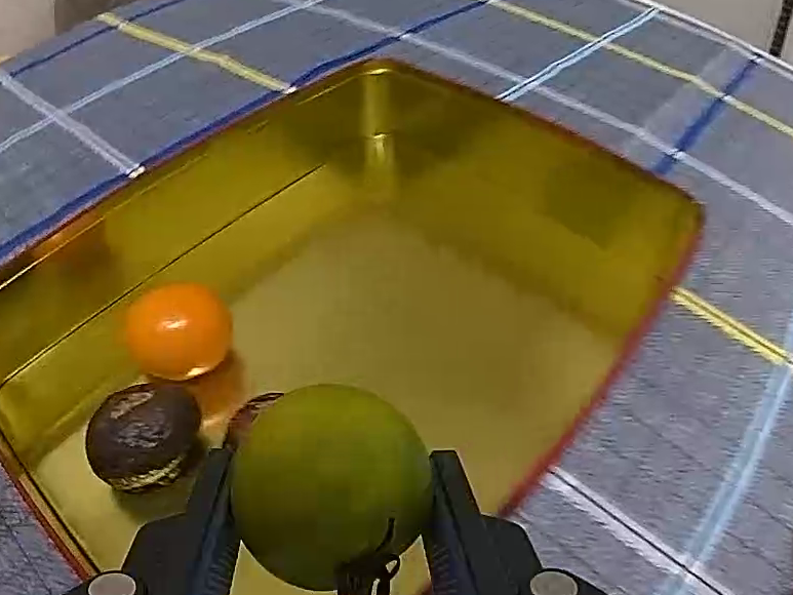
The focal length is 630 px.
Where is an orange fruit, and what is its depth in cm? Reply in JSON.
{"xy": [177, 329], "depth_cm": 20.9}
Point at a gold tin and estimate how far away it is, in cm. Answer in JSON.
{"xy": [539, 144], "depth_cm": 25.7}
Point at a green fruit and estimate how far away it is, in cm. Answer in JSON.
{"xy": [330, 497], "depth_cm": 9.4}
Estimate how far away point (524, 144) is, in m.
0.263
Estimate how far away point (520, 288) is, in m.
0.252
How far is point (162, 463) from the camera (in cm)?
18.2
